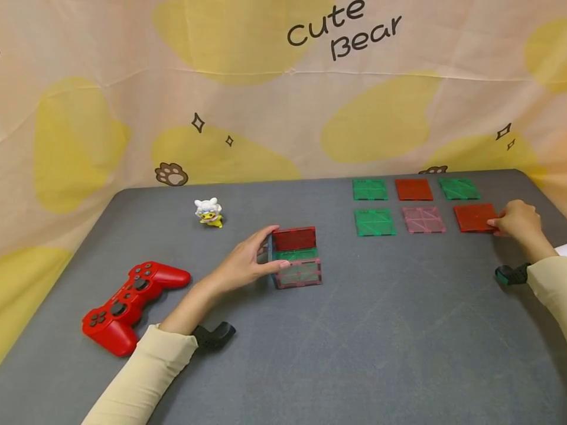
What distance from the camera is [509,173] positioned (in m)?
0.619

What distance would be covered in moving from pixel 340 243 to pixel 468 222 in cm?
27.3

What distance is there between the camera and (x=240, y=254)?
1.420ft

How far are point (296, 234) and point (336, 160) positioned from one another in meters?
0.255

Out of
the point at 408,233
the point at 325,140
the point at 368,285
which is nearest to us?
the point at 368,285

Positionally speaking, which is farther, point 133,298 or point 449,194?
point 449,194

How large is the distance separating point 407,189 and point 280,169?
12.14 inches

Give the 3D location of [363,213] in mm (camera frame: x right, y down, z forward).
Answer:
(176, 2, 593)

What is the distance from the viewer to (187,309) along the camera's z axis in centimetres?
39.1

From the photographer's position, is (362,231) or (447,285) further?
(362,231)

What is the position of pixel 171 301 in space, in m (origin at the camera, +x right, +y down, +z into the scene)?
(-0.190, 0.171, 0.516)

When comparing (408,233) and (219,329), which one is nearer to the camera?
(219,329)

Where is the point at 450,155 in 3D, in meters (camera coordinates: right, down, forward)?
(0.392, -0.149, 0.607)

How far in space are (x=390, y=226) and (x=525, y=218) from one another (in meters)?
0.229

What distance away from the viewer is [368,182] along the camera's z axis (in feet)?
2.180

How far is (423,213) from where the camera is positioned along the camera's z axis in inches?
22.32

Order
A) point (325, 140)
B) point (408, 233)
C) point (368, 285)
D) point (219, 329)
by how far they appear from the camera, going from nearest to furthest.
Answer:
point (219, 329), point (368, 285), point (408, 233), point (325, 140)

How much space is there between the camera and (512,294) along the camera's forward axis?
42.0 centimetres

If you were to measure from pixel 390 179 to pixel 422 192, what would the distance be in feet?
0.276

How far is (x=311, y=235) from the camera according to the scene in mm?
502

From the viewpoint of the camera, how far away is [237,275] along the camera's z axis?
0.419m

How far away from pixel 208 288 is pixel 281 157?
1.216 ft

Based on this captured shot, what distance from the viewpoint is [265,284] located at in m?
0.502
